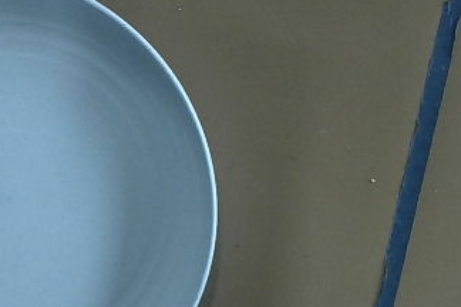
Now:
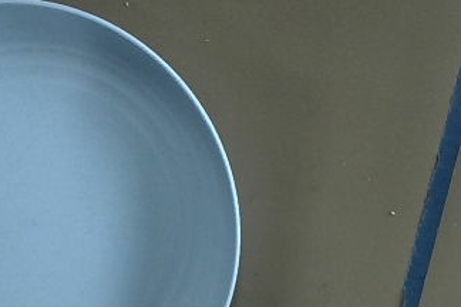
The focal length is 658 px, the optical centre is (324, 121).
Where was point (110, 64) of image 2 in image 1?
[81, 36]
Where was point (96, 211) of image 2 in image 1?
[72, 186]
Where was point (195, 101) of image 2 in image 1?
[169, 71]
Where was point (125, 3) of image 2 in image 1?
out of view
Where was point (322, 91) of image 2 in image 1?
[298, 58]
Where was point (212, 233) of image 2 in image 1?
[190, 205]
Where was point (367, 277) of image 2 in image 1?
[349, 246]
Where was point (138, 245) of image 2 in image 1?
[116, 219]
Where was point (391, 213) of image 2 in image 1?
[372, 181]
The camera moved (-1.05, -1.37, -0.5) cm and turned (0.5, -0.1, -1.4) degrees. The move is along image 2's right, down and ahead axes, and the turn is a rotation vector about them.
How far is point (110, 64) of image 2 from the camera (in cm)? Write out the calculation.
Match in image 1: (81, 36)
Lens distortion: small
Without the rotation = (81, 36) rotated by (-0.5, 0.1, 1.4) degrees = (85, 36)
Disparity in y = 36 - 64 = -28 px
Pixels from centre = 36 - 121 = -85 px
Depth = (focal length × move down - pixels from centre × move ahead) / disparity = (658 × (-1.37) - (-85) × (-0.5)) / (-28) = (-901.46 - 42.5) / (-28) = -943.96 / (-28) = 33.7 cm
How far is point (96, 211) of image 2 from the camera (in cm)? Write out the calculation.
Match in image 1: (72, 186)
Lens distortion: small
Without the rotation = (72, 186) rotated by (-0.5, 0.1, 1.4) degrees = (72, 186)
Disparity in y = 186 - 211 = -25 px
Pixels from centre = 186 - 121 = 65 px
Depth = (focal length × move down - pixels from centre × move ahead) / disparity = (658 × (-1.37) - 65 × (-0.5)) / (-25) = (-901.46 - (-32.5)) / (-25) = -868.96 / (-25) = 34.8 cm
